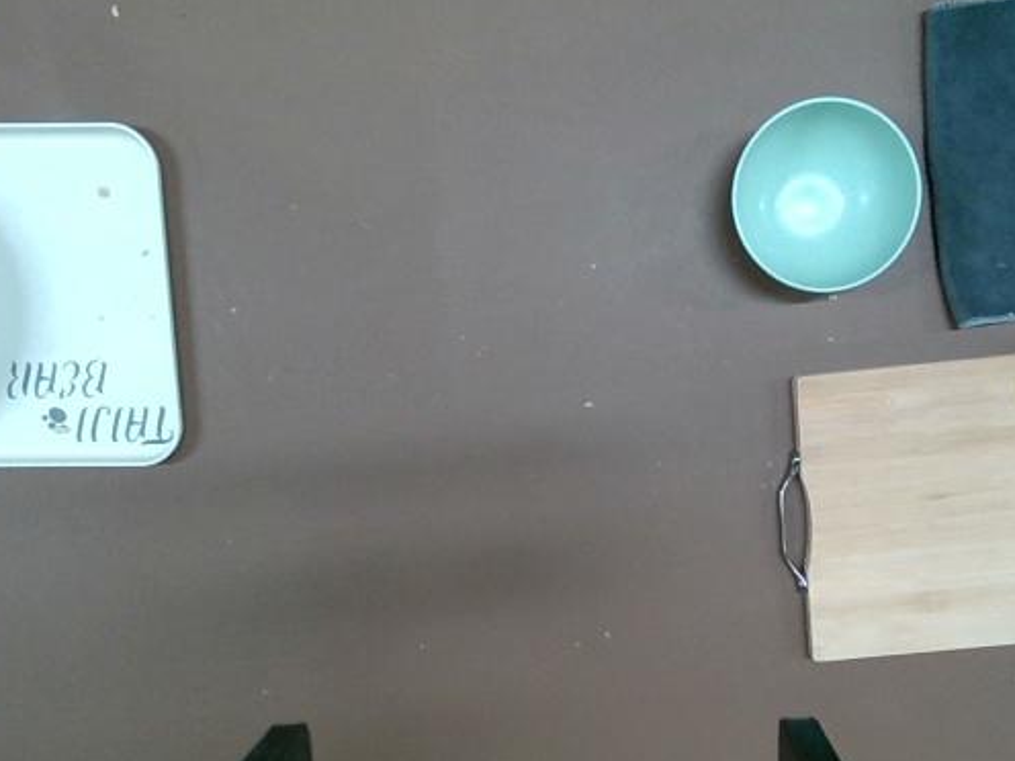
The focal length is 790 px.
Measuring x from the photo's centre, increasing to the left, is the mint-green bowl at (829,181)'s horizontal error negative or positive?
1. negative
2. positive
1
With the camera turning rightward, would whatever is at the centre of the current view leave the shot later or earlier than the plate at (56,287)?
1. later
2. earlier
1
